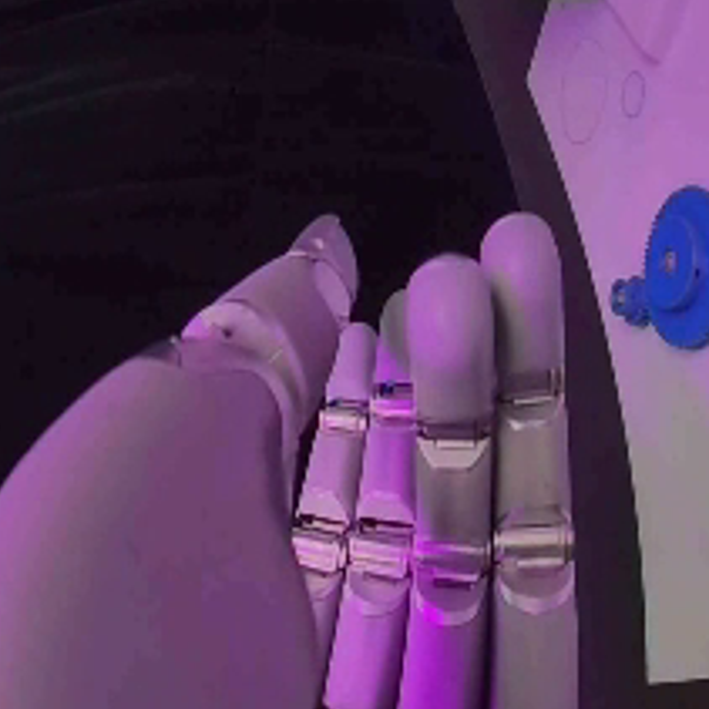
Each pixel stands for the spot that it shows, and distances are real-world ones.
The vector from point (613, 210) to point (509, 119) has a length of 20.2 cm.
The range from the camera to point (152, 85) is 95.5 cm.
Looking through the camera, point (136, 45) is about 100.1 cm away.
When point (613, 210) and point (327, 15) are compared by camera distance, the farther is point (327, 15).
